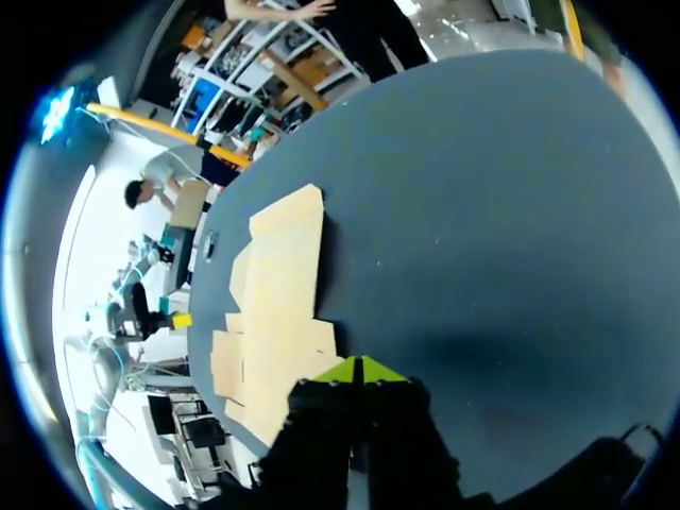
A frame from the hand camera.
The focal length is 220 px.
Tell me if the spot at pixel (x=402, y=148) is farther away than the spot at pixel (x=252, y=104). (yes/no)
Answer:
No
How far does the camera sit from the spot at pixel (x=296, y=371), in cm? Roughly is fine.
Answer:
About 25 cm.
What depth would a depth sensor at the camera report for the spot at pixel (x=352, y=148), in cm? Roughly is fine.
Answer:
Close to 28 cm.
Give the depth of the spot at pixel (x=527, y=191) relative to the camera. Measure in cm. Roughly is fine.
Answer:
Its depth is about 14 cm.
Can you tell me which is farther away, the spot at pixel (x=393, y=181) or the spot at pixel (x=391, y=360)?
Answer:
The spot at pixel (x=393, y=181) is the farther one.
